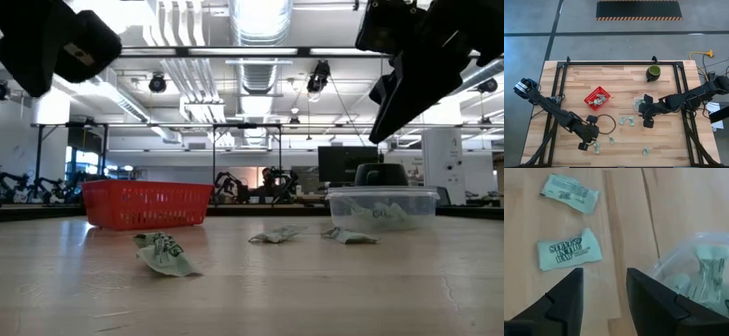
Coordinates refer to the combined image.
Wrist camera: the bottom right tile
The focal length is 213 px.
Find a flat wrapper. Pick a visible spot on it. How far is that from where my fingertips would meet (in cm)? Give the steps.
Where the fingertips would meet: at (609, 279), depth ≈ 10.9 cm
Flat wrapper: at (569, 251), depth ≈ 20.4 cm
Forward = object depth - fingertip depth = 20.4 - 10.9 = 9.5 cm
Right of the fingertips ≈ -2.9 cm
Down from the fingertips ≈ -1.1 cm
Distance = √(forward² + right² + down²) = √(9.5² + (-2.9)² + (-1.1)²) = 10.0 cm
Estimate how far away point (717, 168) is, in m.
0.233
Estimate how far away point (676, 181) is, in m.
0.229
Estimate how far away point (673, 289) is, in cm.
18.2
